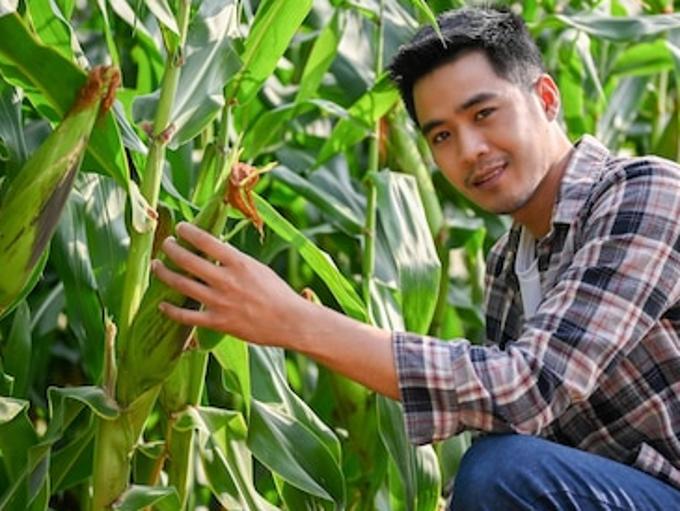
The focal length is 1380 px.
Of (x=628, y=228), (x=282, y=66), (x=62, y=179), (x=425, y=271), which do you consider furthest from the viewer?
(x=282, y=66)

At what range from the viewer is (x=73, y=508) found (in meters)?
2.98

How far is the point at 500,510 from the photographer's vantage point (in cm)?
180

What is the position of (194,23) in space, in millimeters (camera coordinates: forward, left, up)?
(1730, 182, 291)

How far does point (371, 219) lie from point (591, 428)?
1.69 feet

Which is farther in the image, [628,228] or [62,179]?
[628,228]

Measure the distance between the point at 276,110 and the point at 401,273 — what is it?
0.32m

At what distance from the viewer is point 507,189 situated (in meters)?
2.01

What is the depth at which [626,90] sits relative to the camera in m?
2.91

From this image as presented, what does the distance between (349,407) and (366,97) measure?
520 millimetres

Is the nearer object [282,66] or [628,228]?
[628,228]

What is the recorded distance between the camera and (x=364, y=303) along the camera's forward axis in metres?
2.14

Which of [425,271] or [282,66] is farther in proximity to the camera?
[282,66]

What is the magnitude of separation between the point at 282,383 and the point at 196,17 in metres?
0.57

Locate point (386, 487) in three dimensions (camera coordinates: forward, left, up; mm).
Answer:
(2324, -79, -391)

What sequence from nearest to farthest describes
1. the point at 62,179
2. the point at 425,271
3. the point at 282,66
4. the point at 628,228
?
the point at 62,179 < the point at 628,228 < the point at 425,271 < the point at 282,66

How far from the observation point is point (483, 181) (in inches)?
79.1

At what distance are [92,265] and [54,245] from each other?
3.8 inches

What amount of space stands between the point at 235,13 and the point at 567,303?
0.57 m

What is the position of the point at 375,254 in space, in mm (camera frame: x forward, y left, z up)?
(2226, -57, 2)

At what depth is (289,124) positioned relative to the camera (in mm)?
2537

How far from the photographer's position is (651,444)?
192 centimetres

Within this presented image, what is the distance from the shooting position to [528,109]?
80.1 inches
